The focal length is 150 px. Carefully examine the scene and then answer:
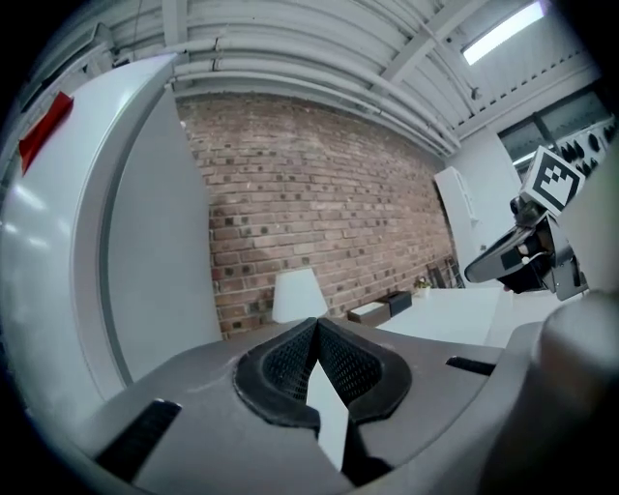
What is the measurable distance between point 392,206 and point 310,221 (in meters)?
0.704

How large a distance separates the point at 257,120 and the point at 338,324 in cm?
118.7

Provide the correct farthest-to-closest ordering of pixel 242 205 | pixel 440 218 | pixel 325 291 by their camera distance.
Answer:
1. pixel 440 218
2. pixel 325 291
3. pixel 242 205

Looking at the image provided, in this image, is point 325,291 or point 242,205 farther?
point 325,291

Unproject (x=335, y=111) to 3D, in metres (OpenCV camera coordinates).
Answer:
(0.200, -1.236, 1.044)

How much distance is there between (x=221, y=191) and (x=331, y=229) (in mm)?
604

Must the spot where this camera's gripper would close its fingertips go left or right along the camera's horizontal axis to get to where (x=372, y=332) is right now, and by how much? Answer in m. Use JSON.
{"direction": "right", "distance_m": 0.028}

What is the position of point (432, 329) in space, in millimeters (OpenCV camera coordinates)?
(512, 352, 476)

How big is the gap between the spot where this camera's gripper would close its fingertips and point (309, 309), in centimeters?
38.8

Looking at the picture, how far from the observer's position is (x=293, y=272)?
504mm

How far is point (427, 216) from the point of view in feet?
4.036

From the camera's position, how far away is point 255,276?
2.065 ft

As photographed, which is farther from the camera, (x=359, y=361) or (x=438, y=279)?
(x=438, y=279)

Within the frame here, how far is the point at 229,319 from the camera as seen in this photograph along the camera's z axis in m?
0.554

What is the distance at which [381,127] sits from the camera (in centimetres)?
127.7

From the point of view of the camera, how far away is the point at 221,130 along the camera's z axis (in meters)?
0.669

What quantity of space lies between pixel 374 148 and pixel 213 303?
1579 mm

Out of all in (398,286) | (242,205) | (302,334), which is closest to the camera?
(302,334)

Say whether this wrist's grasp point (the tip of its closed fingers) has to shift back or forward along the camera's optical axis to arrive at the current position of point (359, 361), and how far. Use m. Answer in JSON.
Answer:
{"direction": "back", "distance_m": 0.046}

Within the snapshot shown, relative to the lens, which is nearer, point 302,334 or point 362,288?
point 302,334

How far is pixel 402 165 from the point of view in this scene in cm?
123.8

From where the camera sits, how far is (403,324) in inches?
23.64

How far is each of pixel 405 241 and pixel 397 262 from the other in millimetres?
204

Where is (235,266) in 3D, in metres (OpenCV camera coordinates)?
(-0.345, 0.085, 0.606)

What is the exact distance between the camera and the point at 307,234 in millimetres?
751

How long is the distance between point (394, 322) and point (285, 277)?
601 millimetres

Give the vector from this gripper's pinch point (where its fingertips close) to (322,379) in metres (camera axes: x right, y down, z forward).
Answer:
(0.022, 0.369, 0.264)
